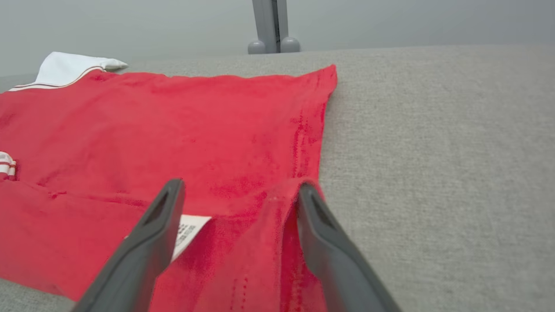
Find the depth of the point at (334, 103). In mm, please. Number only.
245
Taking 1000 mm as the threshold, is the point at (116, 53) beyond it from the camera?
No.
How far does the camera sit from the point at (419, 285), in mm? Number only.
142
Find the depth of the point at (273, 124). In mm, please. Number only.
220
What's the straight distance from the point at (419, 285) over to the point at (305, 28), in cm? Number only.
53.3
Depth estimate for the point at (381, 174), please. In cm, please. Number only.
18.9
